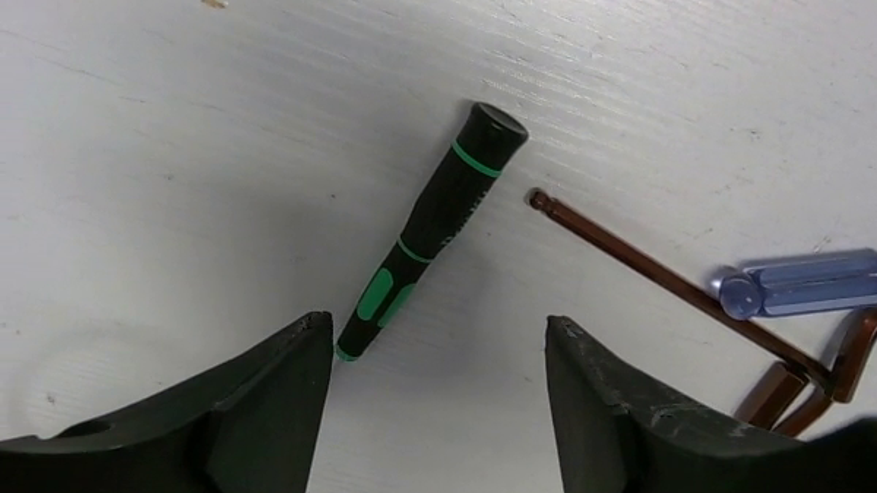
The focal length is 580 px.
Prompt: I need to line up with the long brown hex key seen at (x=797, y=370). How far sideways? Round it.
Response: Right by 13 cm.

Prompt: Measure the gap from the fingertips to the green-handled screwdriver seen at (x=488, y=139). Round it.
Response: 5 cm.

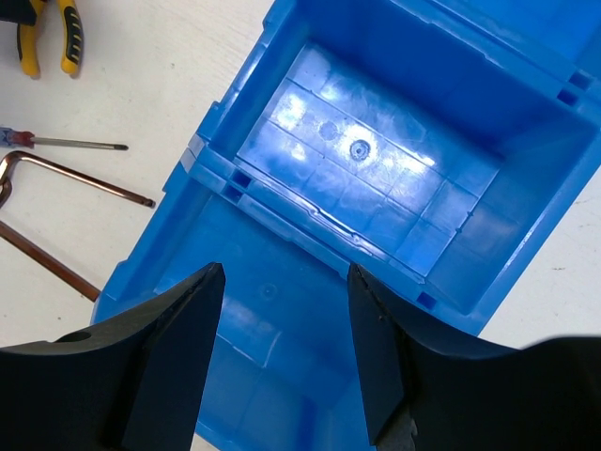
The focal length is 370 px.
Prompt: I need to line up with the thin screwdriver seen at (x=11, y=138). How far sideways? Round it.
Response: Left by 28 cm.

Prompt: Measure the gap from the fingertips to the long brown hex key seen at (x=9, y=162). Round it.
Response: 36 cm.

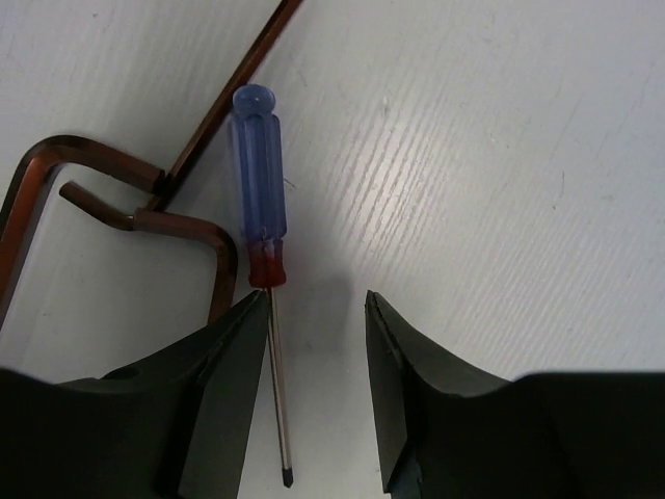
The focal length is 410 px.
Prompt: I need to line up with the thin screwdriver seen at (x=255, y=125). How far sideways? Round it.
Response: Left by 2 cm.

